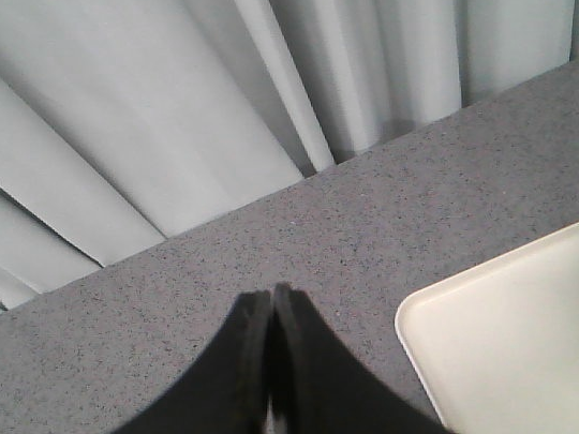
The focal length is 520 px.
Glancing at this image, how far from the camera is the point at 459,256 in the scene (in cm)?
53.5

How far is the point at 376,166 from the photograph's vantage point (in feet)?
2.097

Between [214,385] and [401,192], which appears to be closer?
[214,385]

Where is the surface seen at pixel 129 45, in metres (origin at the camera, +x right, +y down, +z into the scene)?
(-0.145, -0.155, 0.469)

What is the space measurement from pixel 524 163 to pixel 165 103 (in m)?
0.386

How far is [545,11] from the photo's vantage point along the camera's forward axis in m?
0.585

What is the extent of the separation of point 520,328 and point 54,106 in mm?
480

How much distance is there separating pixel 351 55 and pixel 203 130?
0.585 ft

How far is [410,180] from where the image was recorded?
61.1 cm

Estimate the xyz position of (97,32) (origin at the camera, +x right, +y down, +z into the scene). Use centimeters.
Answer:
(-16.9, -16.2, 45.6)

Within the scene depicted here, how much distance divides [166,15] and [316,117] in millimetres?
233

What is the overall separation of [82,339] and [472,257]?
44.2cm

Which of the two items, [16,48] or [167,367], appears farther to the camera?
[167,367]

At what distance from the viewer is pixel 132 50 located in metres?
0.475

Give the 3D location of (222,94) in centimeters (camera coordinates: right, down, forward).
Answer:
(-6.9, -12.6, 53.8)

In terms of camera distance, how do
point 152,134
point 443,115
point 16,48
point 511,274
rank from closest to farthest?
point 16,48 < point 511,274 < point 152,134 < point 443,115

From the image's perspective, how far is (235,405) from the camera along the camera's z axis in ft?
0.235

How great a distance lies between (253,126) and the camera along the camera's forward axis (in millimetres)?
582

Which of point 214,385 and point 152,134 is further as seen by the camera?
point 152,134

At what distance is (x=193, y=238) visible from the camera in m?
0.656

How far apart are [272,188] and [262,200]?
2.1 centimetres

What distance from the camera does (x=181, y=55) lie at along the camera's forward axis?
490 millimetres

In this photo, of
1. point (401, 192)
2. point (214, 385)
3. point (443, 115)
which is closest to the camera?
point (214, 385)
